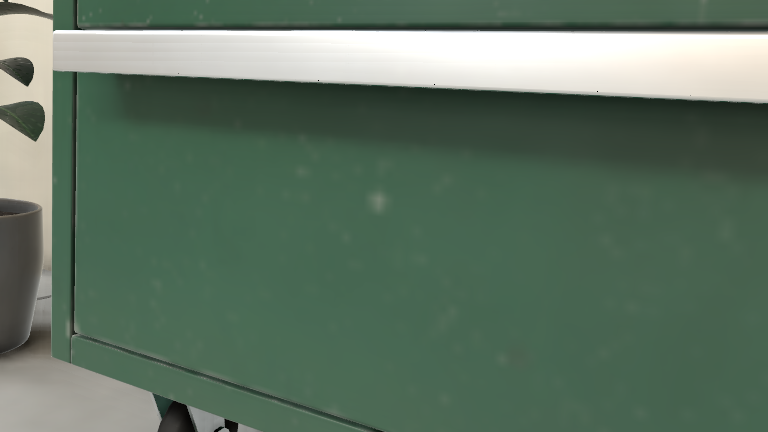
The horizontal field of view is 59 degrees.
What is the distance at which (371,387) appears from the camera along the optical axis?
353 mm

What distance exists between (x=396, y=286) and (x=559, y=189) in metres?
0.096

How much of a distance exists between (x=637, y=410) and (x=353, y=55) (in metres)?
0.198

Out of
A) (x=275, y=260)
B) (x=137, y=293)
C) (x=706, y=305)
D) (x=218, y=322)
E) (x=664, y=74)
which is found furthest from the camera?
(x=137, y=293)

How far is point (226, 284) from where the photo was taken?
39.6 centimetres

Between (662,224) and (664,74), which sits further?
(662,224)

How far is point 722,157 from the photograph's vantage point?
0.265 m

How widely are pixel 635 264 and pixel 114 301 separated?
327mm

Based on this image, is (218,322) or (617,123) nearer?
(617,123)

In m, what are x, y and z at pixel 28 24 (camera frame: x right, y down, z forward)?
(-0.623, -0.335, 1.183)

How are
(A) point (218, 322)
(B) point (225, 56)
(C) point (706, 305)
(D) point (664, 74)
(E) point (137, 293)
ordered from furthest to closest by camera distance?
(E) point (137, 293), (A) point (218, 322), (B) point (225, 56), (C) point (706, 305), (D) point (664, 74)

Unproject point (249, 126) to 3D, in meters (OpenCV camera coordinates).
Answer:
(-0.075, -0.050, 0.377)

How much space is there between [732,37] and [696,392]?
0.142 metres

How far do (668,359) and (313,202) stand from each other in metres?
0.188

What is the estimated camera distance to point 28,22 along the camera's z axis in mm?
1183

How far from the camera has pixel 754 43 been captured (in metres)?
0.227

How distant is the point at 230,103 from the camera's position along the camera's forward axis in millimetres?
382

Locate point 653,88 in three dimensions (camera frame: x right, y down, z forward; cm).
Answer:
(9.7, -4.6, 24.4)

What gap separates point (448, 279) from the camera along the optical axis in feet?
1.072

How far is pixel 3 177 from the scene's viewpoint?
1256mm

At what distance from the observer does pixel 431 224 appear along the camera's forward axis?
329mm

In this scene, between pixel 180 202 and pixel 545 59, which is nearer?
pixel 545 59

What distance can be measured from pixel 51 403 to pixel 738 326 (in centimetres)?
65.6
